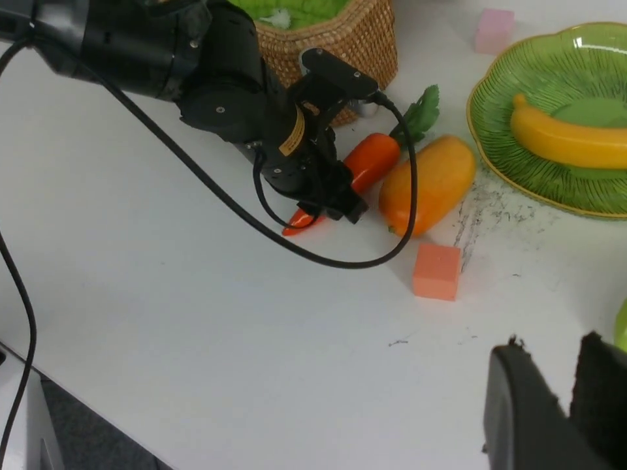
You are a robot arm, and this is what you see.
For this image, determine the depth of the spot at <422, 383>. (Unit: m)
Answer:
Close to 0.479 m.
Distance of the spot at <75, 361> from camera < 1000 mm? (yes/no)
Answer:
Yes
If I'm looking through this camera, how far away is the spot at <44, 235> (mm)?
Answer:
Somewhere near 660 mm.
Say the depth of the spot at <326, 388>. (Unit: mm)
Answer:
It's roughly 492 mm from the lens.
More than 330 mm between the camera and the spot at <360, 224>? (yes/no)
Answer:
Yes
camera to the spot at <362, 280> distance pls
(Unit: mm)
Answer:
Roughly 545 mm from the viewpoint.
